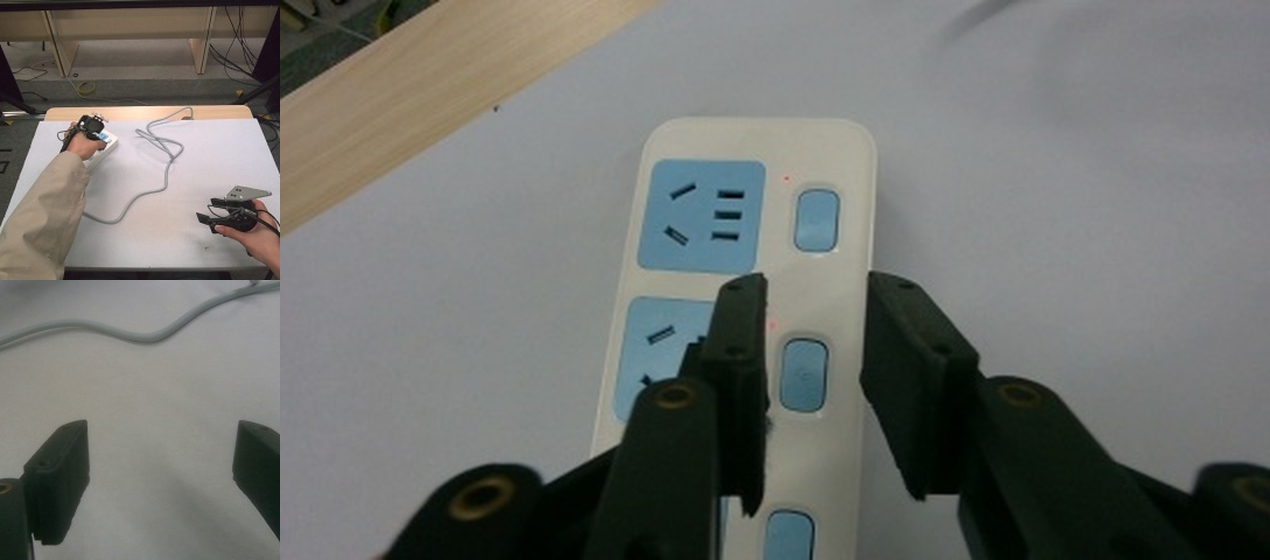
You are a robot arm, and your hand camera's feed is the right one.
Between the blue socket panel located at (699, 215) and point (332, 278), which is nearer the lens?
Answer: The blue socket panel located at (699, 215)
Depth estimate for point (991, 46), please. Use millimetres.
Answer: Approximately 180 mm
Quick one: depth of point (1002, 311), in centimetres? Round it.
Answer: Approximately 16 cm
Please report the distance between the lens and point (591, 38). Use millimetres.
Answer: Approximately 234 mm
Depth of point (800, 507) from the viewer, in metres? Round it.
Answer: Approximately 0.12 m
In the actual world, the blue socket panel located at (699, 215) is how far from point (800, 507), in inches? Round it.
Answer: Approximately 3 in
